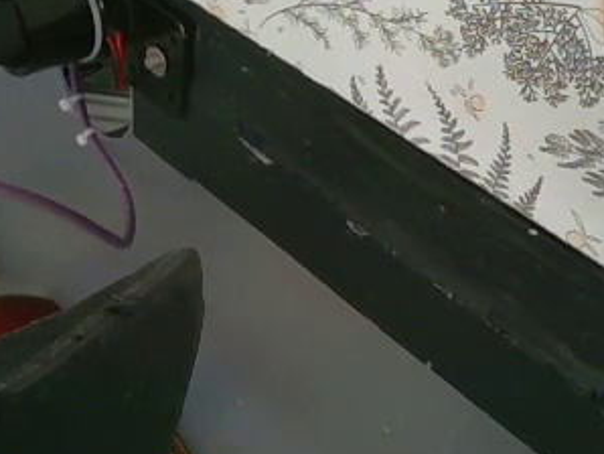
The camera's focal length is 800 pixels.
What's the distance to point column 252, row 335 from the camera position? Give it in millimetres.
566 mm
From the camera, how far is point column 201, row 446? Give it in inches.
27.6 in
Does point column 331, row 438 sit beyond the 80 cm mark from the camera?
no
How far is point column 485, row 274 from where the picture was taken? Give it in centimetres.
38.0 cm
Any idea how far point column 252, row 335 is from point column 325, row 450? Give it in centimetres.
9.3 cm
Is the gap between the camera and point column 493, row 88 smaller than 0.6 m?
yes
